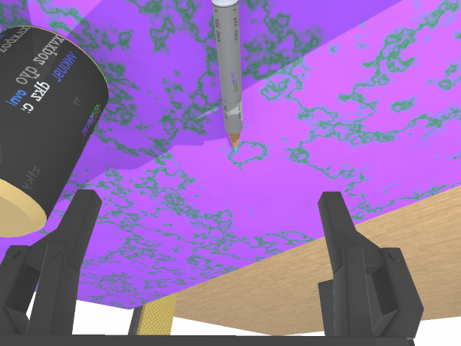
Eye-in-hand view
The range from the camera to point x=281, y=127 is 9.0 inches.
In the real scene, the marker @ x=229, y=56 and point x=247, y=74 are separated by 1.1 inches, point to point.
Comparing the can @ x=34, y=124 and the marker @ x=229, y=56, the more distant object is the marker.
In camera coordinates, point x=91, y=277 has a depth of 23.7 inches.
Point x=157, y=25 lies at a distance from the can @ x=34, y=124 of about 3.5 inches.
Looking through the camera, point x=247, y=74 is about 7.5 inches away.
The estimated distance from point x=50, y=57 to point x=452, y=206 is 76.1 inches.
